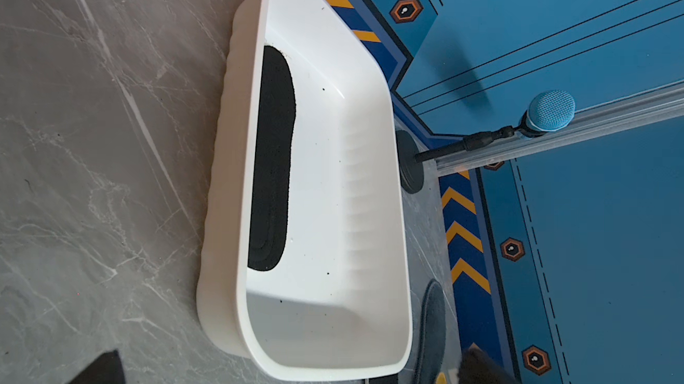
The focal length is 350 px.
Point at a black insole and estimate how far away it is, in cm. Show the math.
Position in the image: (275, 118)
Edge pixels: (265, 270), (281, 53)
Size in the image = √((281 − 265)² + (270 − 53)²) = 218 px
Physical size ≈ 23.2 cm
Distance from the camera = focal length × physical size / size in the image = 350 × 23.2 / 218 = 37.2 cm
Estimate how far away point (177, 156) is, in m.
0.282
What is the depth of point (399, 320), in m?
0.370
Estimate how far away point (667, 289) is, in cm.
57.4
